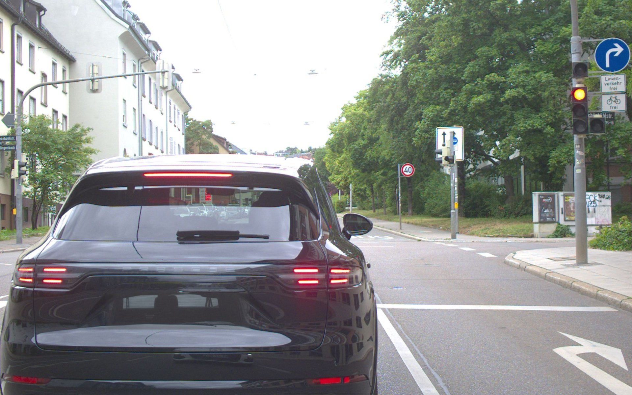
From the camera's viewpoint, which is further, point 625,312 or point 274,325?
point 625,312

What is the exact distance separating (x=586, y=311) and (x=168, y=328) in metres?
9.64

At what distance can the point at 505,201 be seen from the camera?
5430cm

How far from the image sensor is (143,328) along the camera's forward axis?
5326 mm

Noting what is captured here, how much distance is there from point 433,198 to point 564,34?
31776mm

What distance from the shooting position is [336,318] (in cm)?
541

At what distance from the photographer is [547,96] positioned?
44027mm

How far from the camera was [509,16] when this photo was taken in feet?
138

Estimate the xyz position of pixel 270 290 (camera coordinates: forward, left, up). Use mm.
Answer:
(5327, 204, -454)

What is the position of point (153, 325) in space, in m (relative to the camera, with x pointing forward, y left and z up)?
(5.27, 0.75, -0.61)

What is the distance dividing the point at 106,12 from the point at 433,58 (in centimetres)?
2496

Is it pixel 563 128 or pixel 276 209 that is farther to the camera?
pixel 563 128

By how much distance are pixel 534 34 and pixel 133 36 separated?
3393 centimetres

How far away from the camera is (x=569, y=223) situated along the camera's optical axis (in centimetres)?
3663

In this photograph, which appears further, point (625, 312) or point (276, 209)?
point (625, 312)

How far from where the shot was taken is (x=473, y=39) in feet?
143

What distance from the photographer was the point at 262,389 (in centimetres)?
530

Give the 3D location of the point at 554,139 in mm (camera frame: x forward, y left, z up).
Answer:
(41257, -8784, 1969)

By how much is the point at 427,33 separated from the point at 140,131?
27.2m

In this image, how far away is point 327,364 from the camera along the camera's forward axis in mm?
5409

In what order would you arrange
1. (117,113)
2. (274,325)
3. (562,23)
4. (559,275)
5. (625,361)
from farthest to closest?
(117,113), (562,23), (559,275), (625,361), (274,325)

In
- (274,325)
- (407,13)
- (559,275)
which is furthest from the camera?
(407,13)

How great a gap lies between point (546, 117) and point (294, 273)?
3612 cm
